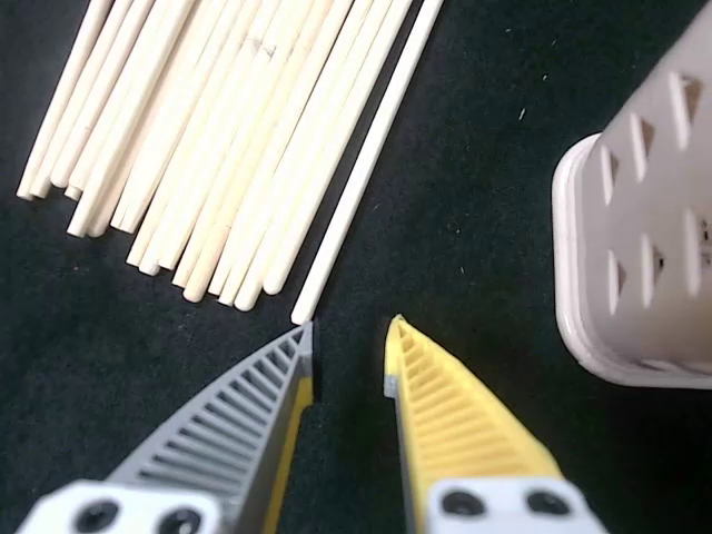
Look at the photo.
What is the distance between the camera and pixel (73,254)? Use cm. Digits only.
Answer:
15.8
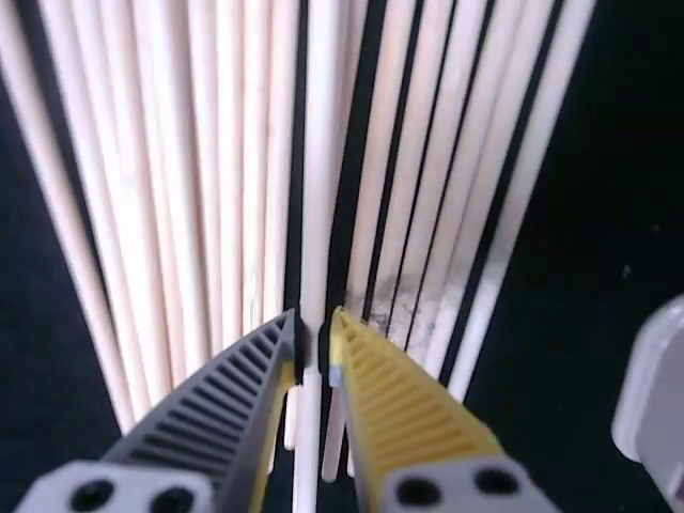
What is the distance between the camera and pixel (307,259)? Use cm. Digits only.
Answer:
12.4
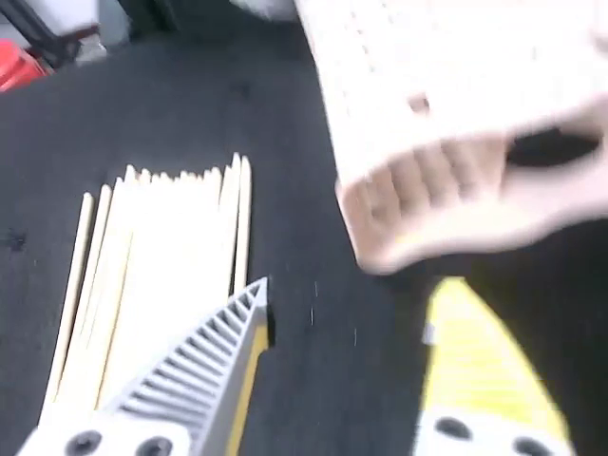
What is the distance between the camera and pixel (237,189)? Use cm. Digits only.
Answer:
27.7
